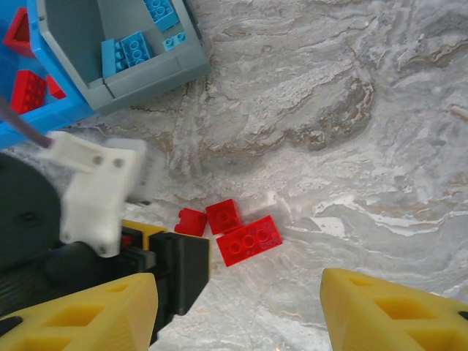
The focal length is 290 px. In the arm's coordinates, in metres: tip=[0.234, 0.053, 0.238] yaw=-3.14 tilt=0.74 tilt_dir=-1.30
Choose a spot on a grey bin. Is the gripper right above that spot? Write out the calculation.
Grey bin: at (74, 25)
Where the gripper would land: (286, 262)
Error right in the picture: about -0.238 m
Error up in the picture: about 0.285 m
Picture right, in the arm's axes = (cos(yaw), sin(yaw)) = (cos(-3.14), sin(-3.14)) = (-1.000, -0.002)
Picture up, in the arm's axes = (-sin(yaw), cos(yaw)) = (0.002, -1.000)
Move = error right * picture right + error up * picture up = -0.238 * (-1.000, -0.002) + 0.285 * (0.002, -1.000) = (0.239, -0.285) m
Target = tip + move = (0.234, 0.053) + (0.239, -0.285) = (0.473, -0.232) m
Length of the move = sqrt(0.239^2 + (-0.285)^2) = 0.372 m
Lined up (within 0.02 m)? 0.372 >= 0.02, so no
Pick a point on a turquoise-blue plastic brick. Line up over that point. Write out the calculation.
Turquoise-blue plastic brick: at (164, 17)
Where the gripper would land: (286, 262)
Error right in the picture: about -0.140 m
Error up in the picture: about 0.318 m
Picture right, in the arm's axes = (cos(yaw), sin(yaw)) = (cos(-3.14), sin(-3.14)) = (-1.000, -0.002)
Picture up, in the arm's axes = (-sin(yaw), cos(yaw)) = (0.002, -1.000)
Move = error right * picture right + error up * picture up = -0.140 * (-1.000, -0.002) + 0.318 * (0.002, -1.000) = (0.141, -0.318) m
Target = tip + move = (0.234, 0.053) + (0.141, -0.318) = (0.375, -0.265) m
Length of the move = sqrt(0.141^2 + (-0.318)^2) = 0.348 m
Lined up already (within 0.02 m)? 0.348 >= 0.02, so no
